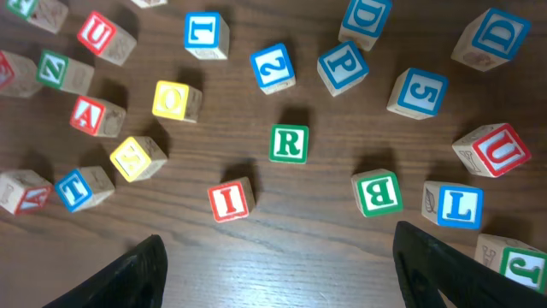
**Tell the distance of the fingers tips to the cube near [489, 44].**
About 22.2 cm

